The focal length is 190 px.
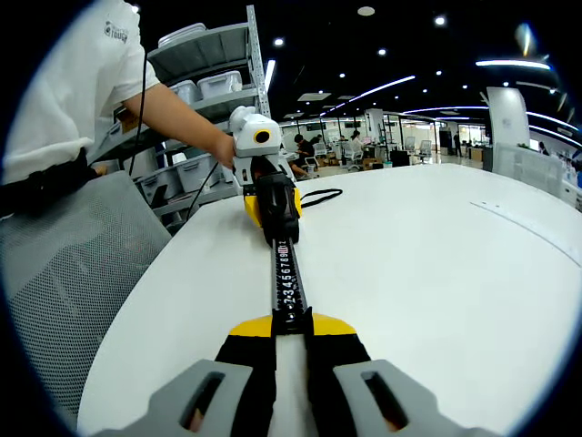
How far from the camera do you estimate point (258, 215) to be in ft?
0.874

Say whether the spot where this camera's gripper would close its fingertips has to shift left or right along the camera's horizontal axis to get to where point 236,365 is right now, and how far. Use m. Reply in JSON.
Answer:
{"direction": "left", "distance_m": 0.026}

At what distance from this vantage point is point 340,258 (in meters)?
0.190

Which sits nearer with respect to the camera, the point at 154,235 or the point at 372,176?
the point at 154,235

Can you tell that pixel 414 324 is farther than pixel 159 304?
No

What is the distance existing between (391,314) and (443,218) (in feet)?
0.673

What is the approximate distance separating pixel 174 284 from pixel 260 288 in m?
0.111

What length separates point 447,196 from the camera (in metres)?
0.304

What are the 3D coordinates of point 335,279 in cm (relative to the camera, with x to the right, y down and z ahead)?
(3.6, 4.8, 16.2)

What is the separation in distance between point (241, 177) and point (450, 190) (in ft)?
1.486

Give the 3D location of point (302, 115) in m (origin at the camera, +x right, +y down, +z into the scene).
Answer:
(0.259, -3.436, 5.317)

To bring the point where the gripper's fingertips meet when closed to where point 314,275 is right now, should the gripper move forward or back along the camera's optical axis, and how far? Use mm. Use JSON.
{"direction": "forward", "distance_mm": 47}

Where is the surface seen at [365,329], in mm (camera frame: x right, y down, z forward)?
(47, 69, 107)

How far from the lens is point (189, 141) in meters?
0.316

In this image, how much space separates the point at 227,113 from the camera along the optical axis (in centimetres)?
115.4

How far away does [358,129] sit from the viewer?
5348mm

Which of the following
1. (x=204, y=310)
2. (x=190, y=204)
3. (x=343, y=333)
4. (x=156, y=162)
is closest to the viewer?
(x=343, y=333)

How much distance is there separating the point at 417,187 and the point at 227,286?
1.483ft

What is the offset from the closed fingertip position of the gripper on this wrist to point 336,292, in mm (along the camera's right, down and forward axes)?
(30, -7, 21)

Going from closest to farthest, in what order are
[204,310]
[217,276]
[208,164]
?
1. [204,310]
2. [217,276]
3. [208,164]

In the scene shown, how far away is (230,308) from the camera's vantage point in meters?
0.145

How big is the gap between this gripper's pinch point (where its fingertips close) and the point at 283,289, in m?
0.025

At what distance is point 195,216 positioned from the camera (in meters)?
0.459

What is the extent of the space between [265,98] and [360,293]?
1061 millimetres

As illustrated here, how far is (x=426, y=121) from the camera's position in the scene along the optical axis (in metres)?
4.646

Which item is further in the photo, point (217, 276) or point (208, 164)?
point (208, 164)

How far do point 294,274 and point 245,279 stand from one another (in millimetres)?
54
